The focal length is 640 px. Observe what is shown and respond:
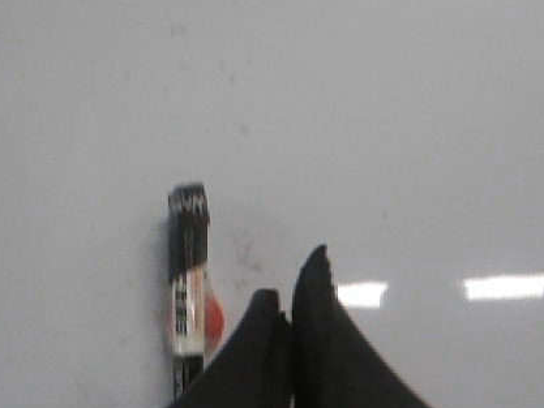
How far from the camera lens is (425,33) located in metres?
0.37

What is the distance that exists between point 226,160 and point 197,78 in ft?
0.17

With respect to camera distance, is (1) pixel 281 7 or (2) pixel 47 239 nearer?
(2) pixel 47 239

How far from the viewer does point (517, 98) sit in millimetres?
364

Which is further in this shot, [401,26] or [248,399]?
[401,26]

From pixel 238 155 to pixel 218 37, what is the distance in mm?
73

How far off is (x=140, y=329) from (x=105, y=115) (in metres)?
0.12

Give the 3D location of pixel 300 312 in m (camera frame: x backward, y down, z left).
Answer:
(-0.117, 0.020, -0.005)

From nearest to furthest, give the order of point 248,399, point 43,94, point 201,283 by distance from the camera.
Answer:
point 248,399 → point 201,283 → point 43,94

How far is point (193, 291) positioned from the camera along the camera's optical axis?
0.31 m

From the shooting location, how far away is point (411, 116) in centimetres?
36.2

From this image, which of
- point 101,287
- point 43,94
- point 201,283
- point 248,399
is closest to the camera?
point 248,399

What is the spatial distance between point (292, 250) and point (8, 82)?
18.7 centimetres

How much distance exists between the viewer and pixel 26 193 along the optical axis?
1.157 ft

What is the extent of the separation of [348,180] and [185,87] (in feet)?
0.35

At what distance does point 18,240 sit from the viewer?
0.35 meters

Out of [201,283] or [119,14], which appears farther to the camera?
[119,14]

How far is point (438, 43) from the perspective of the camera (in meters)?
0.37

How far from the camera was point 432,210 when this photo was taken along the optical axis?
350 millimetres

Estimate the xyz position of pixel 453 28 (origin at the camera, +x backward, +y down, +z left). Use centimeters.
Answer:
(-37.3, -10.4, -10.7)

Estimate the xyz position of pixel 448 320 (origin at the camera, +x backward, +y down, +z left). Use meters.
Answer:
(-0.337, 0.061, -0.093)

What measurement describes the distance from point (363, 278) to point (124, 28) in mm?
198

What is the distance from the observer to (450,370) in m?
0.33
